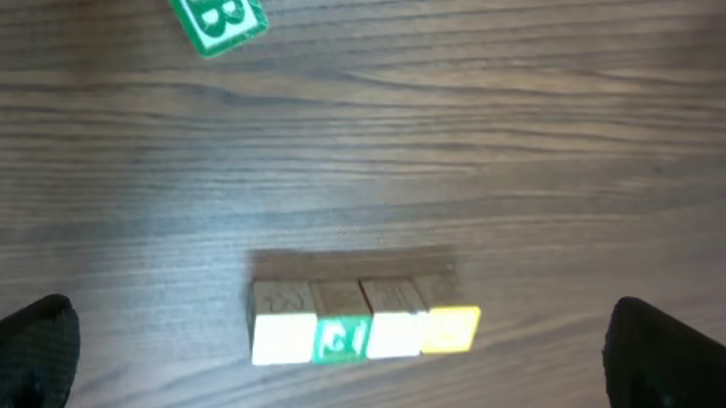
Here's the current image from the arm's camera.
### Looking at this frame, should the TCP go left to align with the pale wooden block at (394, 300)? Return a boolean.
false

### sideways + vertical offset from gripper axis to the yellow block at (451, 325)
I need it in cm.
6.4 cm to the right / 14.0 cm down

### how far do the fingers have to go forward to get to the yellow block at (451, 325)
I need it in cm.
13.8 cm

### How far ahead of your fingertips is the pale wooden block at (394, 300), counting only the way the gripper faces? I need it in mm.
142 mm

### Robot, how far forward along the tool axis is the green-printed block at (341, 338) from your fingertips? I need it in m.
0.124 m

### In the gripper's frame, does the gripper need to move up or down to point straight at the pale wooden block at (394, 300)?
down

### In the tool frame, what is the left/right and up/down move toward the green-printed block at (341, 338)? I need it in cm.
0.4 cm to the right / 13.5 cm down

